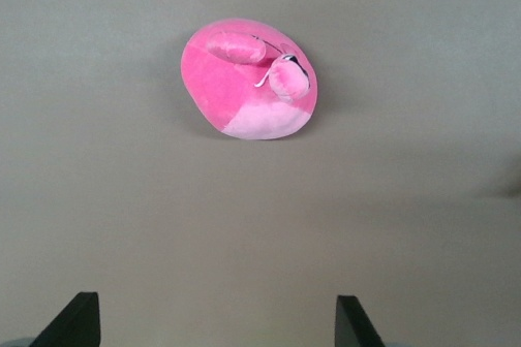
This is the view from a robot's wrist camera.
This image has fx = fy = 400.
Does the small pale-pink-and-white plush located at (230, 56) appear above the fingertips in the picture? Yes.
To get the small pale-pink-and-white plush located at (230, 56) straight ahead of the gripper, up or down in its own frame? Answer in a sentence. Shift up.
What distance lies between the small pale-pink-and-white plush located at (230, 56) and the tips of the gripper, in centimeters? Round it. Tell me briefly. 31 centimetres in a straight line.
